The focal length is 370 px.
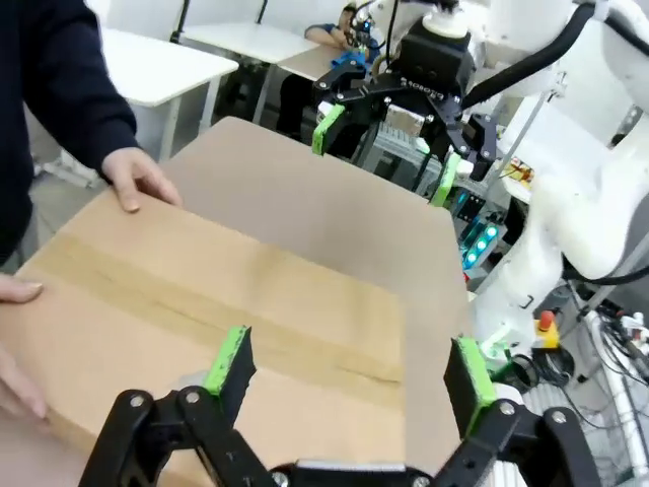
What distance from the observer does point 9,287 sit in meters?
0.215

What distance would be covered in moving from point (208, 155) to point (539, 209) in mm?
641

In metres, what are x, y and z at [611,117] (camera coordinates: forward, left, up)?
(2.160, -2.306, 1.057)

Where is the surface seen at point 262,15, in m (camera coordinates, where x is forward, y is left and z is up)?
(2.398, 0.479, 1.787)

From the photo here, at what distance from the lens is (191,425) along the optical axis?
0.085 m

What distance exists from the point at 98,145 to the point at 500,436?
468mm

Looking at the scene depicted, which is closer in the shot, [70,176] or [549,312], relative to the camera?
[549,312]

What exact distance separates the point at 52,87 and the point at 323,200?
506 mm

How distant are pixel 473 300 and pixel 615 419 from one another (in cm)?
50.1

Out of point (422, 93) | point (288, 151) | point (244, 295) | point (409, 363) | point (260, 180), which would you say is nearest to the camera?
point (422, 93)

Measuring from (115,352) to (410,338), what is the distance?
1.284 ft

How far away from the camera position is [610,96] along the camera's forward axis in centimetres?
207.2

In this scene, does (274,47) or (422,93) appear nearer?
(422,93)

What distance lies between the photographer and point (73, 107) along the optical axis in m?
0.360

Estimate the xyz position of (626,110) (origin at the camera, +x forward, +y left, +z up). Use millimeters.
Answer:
(2082, -2436, 1122)

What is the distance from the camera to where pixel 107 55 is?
960mm

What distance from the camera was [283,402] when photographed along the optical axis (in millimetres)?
259

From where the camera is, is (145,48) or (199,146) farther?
(145,48)

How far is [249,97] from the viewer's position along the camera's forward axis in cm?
239.4

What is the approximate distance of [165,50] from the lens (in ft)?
3.742

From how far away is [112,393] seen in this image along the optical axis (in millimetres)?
210

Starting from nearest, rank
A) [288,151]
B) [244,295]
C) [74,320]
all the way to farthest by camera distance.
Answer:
[74,320] → [244,295] → [288,151]

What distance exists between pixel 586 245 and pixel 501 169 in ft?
3.947
